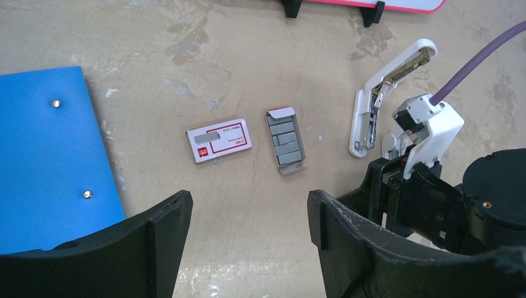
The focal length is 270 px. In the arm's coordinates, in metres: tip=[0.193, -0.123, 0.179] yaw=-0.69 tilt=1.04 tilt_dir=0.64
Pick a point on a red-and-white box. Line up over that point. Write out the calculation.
Red-and-white box: pixel (221, 139)
Where the gripper would land: (200, 195)
Offset right in the image ~ 0.018 m
Offset up in the image ~ 0.063 m
Image right, in the arm's axes = (cos(yaw), sin(yaw)) = (cos(-0.69), sin(-0.69)) = (0.771, -0.637)
Image up, in the arm's axes = (-sin(yaw), cos(yaw)) = (0.637, 0.771)
Move = offset right * image right + offset up * image up = 0.018 * (0.771, -0.637) + 0.063 * (0.637, 0.771) = (0.054, 0.037) m
Target = tip + move = (0.193, -0.123) + (0.054, 0.037) = (0.247, -0.086) m
Distance to move = sqrt(0.054**2 + 0.037**2) = 0.065 m
Lined up before the move (within 0.02 m)? 0.065 >= 0.02, so no
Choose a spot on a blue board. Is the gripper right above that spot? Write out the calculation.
Blue board: pixel (53, 164)
Where the gripper would land: (200, 195)
Offset right in the image ~ -0.135 m
Offset up in the image ~ 0.026 m
Image right, in the arm's axes = (cos(yaw), sin(yaw)) = (cos(-0.69), sin(-0.69)) = (0.771, -0.637)
Image up, in the arm's axes = (-sin(yaw), cos(yaw)) = (0.637, 0.771)
Move = offset right * image right + offset up * image up = -0.135 * (0.771, -0.637) + 0.026 * (0.637, 0.771) = (-0.088, 0.106) m
Target = tip + move = (0.193, -0.123) + (-0.088, 0.106) = (0.105, -0.017) m
Distance to move = sqrt((-0.088)**2 + 0.106**2) = 0.138 m
Lined up (within 0.02 m)? 0.138 >= 0.02, so no
